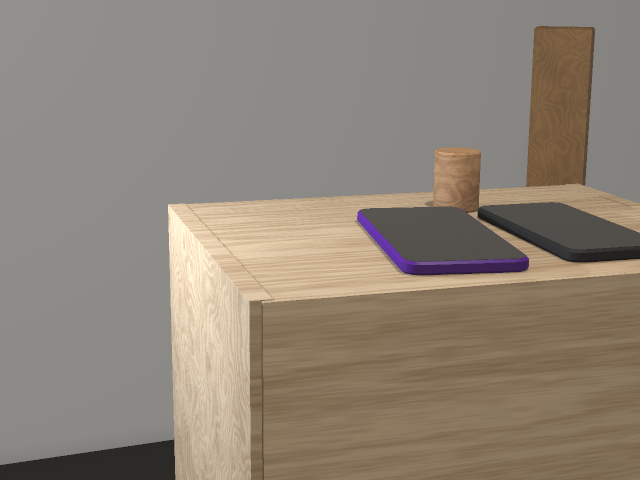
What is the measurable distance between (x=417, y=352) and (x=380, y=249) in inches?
4.07

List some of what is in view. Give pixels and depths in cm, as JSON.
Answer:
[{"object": "phone", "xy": [440, 241], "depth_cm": 65.8}]

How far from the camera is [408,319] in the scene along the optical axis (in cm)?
58.0

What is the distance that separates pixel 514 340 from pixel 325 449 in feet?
0.409

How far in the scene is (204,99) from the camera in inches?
126.94

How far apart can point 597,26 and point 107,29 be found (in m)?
1.708

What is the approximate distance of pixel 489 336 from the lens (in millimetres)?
598

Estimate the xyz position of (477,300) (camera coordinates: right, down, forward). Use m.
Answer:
(0.088, 0.034, 0.590)

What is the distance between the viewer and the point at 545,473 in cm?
63.0

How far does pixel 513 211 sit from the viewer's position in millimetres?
752

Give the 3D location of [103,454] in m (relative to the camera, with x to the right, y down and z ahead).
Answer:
(-0.681, 0.675, 3.314)

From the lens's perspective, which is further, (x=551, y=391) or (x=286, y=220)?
(x=286, y=220)

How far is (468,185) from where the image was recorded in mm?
781

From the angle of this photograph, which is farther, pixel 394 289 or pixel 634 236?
pixel 634 236

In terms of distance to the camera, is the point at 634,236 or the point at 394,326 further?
the point at 634,236

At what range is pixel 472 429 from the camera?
60.8 cm

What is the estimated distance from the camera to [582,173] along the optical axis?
6.989 feet

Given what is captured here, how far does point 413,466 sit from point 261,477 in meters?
0.089
